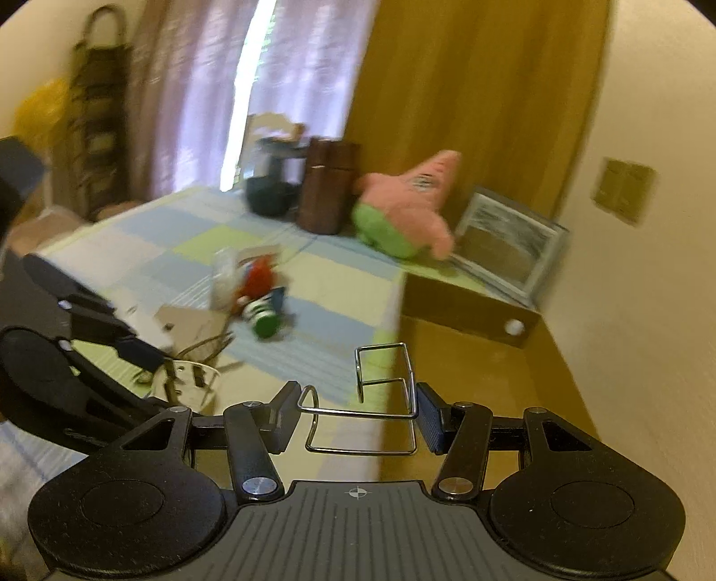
The distance between the lens and point x=109, y=184 is 1.688 m.
The depth gap between point x=284, y=355 and the farther point x=441, y=93 is 0.217 m.
The camera sees point x=220, y=68 at a depth of 1.308 m.
Out of point x=625, y=196 and point x=639, y=312, closest to the camera is point x=639, y=312.
